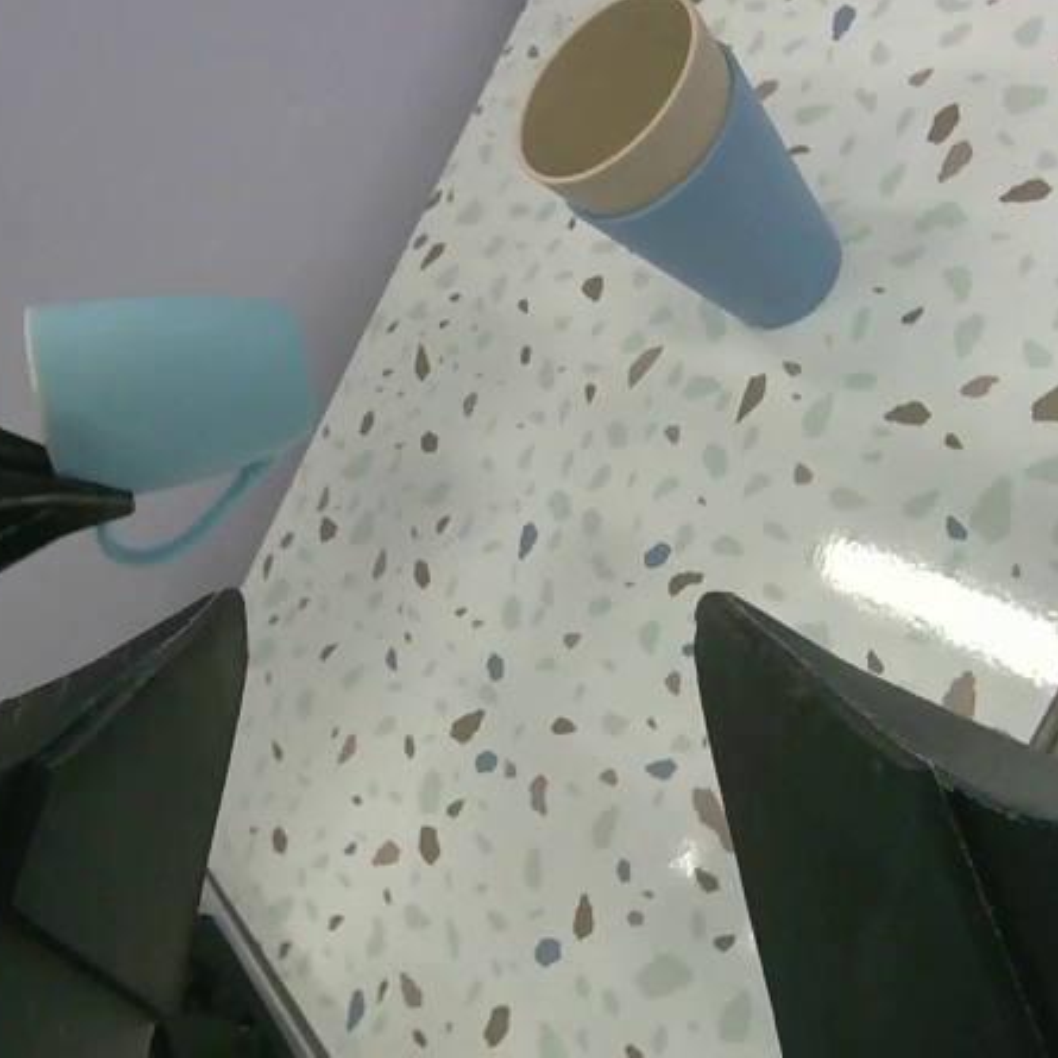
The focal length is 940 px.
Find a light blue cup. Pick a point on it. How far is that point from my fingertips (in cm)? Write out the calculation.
Where the fingertips would meet: at (468, 614), depth ≈ 14.9 cm
Light blue cup: at (165, 393), depth ≈ 35.9 cm
Forward = object depth - fingertip depth = 35.9 - 14.9 = 21.0 cm
Right of the fingertips ≈ -11.9 cm
Down from the fingertips ≈ -6.0 cm
Total distance = sqrt(forward^2 + right^2 + down^2) = sqrt(21.0^2 + (-11.9)^2 + (-6.0)^2) = 24.9 cm
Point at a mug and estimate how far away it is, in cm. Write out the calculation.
Position in the image: (614, 89)
Opposite edges: (569, 36), (794, 319)
Apparent size = sqrt((794 - 569)^2 + (319 - 36)^2) = 362 px
Physical size ≈ 16.7 cm
Distance from the camera = focal length * physical size / apparent size = 940 * 16.7 / 362 = 43.4 cm
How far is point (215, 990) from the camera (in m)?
0.572
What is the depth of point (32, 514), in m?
0.351
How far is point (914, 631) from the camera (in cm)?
37.3
